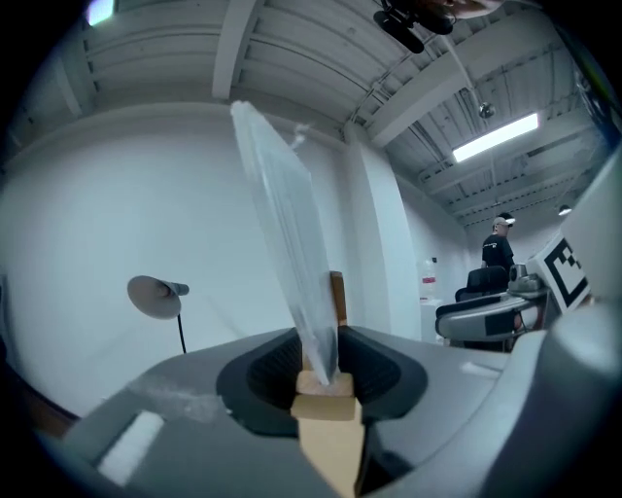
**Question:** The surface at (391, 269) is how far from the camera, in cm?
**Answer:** Estimated at 104.2 cm.

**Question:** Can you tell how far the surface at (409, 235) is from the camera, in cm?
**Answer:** That's 127.8 cm.

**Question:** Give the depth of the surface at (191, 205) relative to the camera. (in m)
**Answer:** The surface at (191, 205) sits about 0.705 m away.

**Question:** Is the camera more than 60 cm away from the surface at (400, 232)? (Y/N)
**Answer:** Y.

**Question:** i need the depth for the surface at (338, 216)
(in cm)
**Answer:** That's 121.1 cm.

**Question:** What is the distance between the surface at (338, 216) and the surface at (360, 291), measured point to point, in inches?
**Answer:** About 25.7 in apart.

